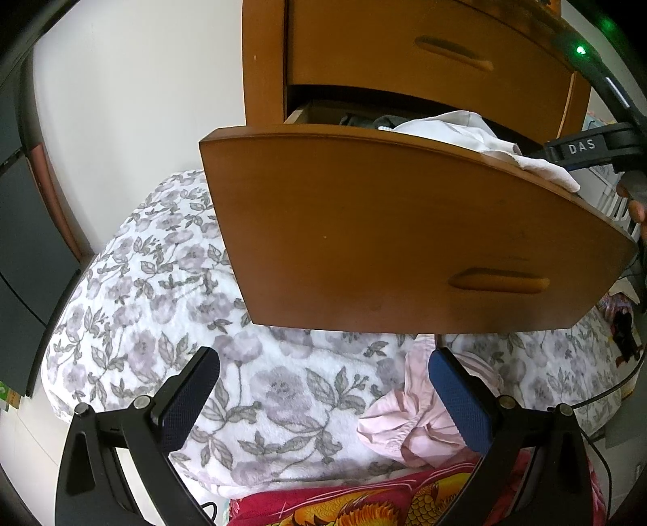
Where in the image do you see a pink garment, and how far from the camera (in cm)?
(416, 421), 21.1 cm

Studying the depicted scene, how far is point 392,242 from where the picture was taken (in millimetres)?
127

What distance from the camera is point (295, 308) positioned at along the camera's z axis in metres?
0.184

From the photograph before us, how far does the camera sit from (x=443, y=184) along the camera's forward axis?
0.096m

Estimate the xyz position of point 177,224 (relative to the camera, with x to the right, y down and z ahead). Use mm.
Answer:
(-321, -116, 471)

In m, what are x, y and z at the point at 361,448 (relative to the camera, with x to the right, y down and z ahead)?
(0.044, 0.192, 0.228)

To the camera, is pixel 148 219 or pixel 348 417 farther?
pixel 148 219

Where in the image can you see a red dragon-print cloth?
[364,505]

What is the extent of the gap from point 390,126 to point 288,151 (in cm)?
23.0

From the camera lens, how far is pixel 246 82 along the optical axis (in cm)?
20.0

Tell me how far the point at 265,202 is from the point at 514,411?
0.444 feet

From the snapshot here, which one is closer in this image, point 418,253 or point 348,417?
point 418,253

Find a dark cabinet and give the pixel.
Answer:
(24, 251)

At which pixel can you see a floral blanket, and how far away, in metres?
[161,307], 0.337 metres

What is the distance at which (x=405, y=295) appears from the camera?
16.3 cm

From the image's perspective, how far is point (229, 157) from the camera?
92 millimetres

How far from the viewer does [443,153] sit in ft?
0.279

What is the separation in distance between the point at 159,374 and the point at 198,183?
0.529 m

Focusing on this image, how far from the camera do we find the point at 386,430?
0.221 metres

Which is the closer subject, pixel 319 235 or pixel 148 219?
pixel 319 235

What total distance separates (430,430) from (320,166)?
0.261 meters
